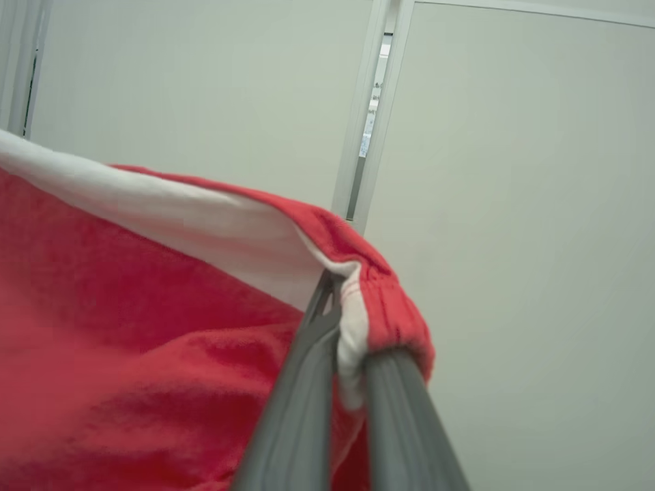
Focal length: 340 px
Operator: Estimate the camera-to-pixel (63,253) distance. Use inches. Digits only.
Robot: 6.3
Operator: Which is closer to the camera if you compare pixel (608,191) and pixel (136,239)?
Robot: pixel (136,239)
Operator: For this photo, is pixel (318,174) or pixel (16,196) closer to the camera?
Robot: pixel (16,196)
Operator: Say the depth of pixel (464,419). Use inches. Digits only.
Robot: 27.3
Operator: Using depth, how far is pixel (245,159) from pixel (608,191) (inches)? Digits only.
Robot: 29.6
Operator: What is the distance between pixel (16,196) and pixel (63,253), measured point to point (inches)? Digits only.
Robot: 1.4
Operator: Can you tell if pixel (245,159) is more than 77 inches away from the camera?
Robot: no
